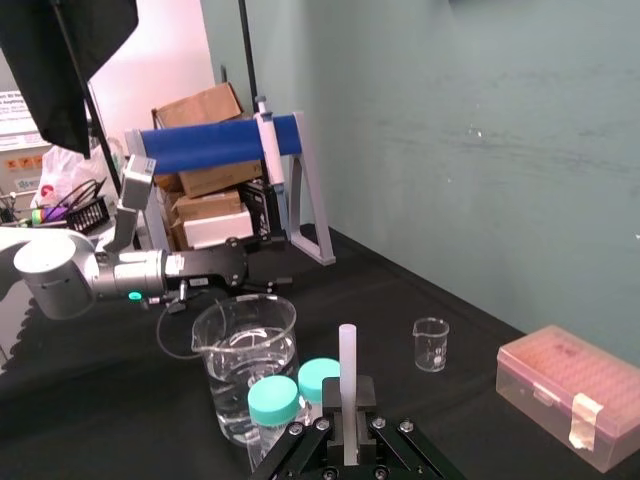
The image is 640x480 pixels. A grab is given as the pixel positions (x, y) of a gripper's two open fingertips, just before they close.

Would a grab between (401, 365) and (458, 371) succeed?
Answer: No

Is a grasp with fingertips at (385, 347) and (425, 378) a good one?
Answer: No

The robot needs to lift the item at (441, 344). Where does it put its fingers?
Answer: [[404, 346], [457, 351]]

